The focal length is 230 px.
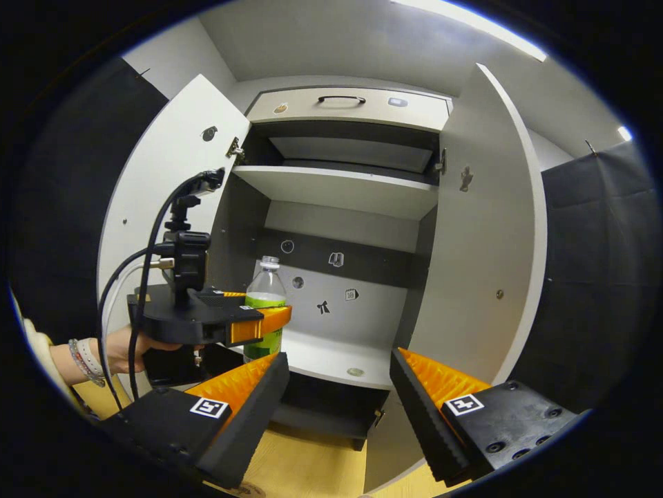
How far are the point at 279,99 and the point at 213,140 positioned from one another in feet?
0.820

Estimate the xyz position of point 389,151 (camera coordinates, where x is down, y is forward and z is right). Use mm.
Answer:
(-316, 558, 165)

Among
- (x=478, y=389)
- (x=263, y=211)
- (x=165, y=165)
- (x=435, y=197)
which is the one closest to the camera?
(x=478, y=389)

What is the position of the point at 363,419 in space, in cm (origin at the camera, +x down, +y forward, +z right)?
(57.1, 46.3, 9.3)

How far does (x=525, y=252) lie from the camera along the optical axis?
11.6 centimetres

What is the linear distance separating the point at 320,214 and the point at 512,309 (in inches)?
24.71

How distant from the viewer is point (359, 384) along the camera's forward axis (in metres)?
0.370

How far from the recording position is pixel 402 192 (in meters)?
0.453

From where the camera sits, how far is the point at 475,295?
184 millimetres

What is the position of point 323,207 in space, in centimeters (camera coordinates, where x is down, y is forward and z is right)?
(-15.0, 69.8, -2.6)

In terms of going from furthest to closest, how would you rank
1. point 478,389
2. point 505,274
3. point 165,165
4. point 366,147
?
point 366,147
point 165,165
point 505,274
point 478,389

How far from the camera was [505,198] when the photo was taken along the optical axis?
15.0cm

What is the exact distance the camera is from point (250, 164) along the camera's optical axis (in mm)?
545

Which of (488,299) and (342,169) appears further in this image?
(342,169)

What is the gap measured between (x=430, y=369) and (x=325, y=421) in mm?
586

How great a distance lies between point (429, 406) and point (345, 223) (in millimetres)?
635

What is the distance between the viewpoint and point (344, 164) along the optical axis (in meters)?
0.720

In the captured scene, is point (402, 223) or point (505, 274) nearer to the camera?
point (505, 274)

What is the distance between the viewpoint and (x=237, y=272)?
60.8 centimetres

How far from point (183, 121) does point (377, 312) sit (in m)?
0.725

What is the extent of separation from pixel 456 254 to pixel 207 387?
29.9cm

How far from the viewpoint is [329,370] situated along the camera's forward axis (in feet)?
1.319

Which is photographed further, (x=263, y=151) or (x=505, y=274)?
(x=263, y=151)
